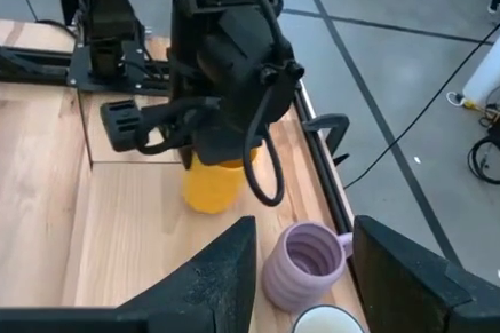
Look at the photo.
I need the distance between the fingertips and the orange mug. [inches] A rough figure will do. Answer in a sentence.
Answer:
The gap between the jaw tips and the orange mug is about 14 inches.
